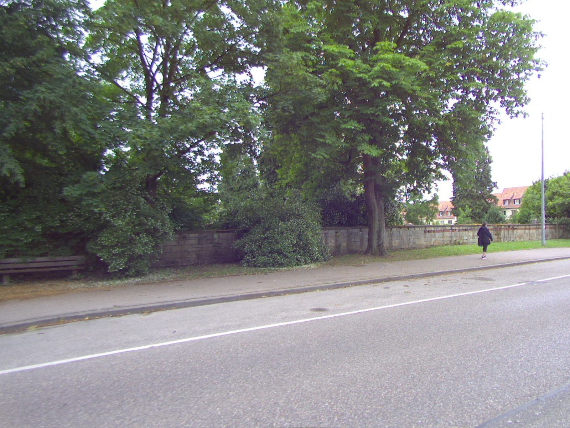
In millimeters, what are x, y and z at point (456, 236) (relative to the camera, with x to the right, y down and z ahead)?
(11125, 1403, 22166)

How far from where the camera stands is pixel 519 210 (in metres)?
35.2

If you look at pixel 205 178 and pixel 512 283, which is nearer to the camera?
pixel 512 283

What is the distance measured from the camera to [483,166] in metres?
55.4

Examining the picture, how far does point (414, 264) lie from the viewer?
12479 mm

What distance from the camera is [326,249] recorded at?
566 inches

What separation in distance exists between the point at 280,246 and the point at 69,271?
643cm

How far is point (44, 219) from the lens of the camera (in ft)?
34.0

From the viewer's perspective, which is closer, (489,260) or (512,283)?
(512,283)

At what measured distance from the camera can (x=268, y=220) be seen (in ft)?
43.2

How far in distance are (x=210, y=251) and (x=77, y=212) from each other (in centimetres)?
487

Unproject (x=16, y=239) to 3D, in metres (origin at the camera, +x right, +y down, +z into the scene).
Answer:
(-7.37, 0.68, 10.08)

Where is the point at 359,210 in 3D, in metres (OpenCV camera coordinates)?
(4.14, -0.20, 19.08)

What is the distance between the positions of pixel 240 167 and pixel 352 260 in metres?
49.3

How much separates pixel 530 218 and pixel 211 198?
30.8 meters

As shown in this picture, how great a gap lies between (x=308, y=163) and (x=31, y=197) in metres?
14.3

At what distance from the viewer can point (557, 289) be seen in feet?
25.2

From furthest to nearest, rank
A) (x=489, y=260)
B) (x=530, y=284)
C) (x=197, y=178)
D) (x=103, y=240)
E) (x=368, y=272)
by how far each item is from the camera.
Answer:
1. (x=197, y=178)
2. (x=489, y=260)
3. (x=368, y=272)
4. (x=103, y=240)
5. (x=530, y=284)

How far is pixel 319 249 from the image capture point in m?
14.4

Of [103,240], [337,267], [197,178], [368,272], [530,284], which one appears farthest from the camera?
[197,178]

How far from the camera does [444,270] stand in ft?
37.8

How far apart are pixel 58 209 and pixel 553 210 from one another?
38.8 metres

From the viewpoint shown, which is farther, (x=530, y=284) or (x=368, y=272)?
(x=368, y=272)
